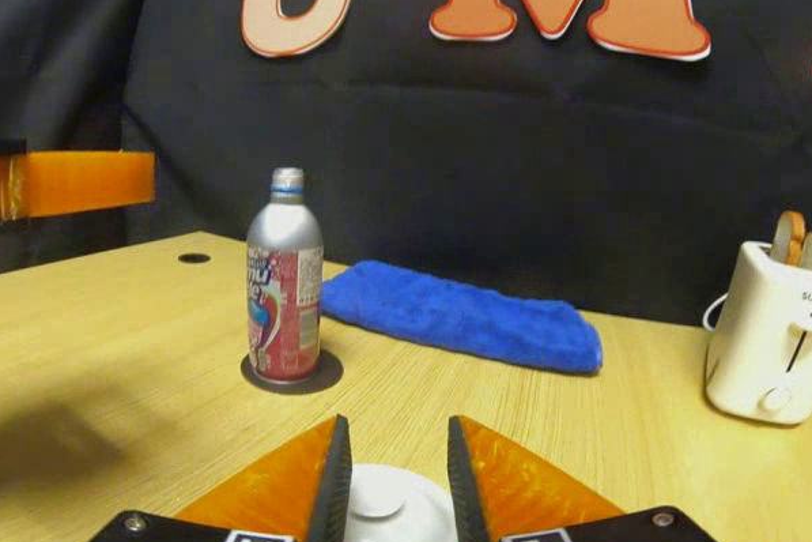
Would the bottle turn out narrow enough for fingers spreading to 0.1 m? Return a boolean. true
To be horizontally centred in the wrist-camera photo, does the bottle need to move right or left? right
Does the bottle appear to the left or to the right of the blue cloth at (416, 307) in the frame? left
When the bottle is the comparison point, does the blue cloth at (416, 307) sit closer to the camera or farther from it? farther
